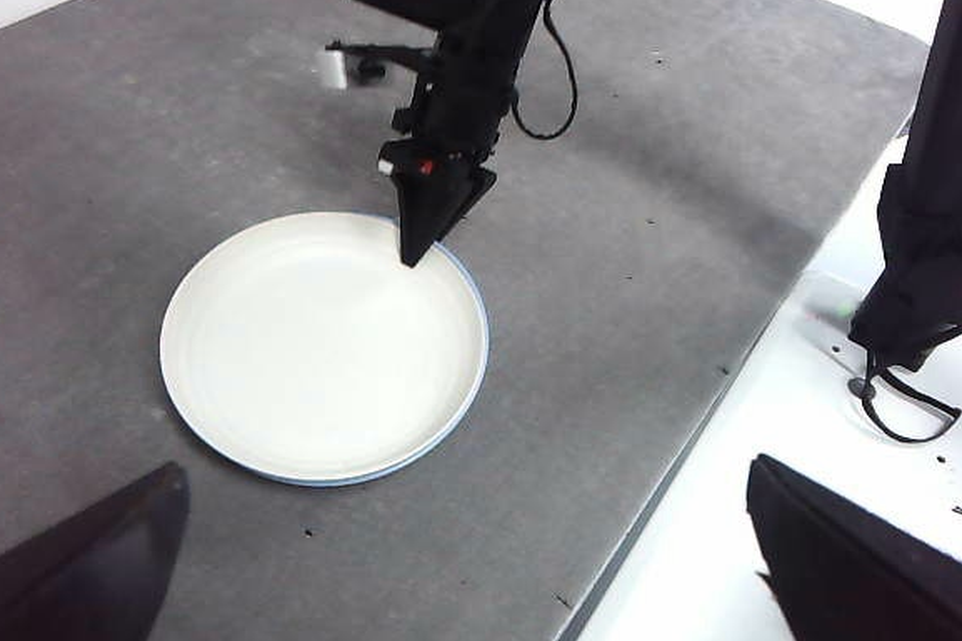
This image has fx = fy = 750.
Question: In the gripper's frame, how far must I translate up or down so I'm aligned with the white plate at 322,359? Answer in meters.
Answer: 0.16 m down

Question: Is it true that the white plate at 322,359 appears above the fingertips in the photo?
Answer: yes

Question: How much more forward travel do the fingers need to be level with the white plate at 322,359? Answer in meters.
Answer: 0.39 m

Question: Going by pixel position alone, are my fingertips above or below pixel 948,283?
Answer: below

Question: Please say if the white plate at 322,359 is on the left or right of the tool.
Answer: left

